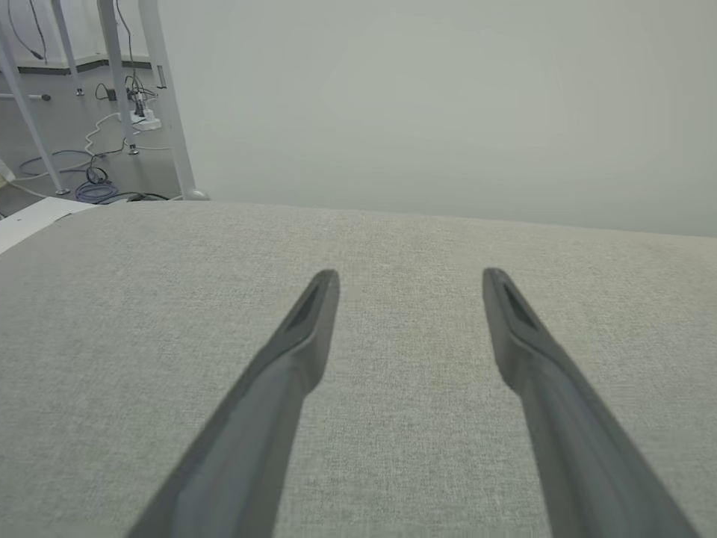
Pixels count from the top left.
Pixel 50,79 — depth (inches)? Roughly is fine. 92in from the camera.
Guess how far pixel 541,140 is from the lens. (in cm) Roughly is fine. Depth: 57cm.
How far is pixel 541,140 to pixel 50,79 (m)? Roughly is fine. That's roughly 2.99m.
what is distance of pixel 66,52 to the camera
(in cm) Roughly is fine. 222cm, roughly.
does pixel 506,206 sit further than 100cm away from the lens no
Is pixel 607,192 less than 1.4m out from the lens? yes
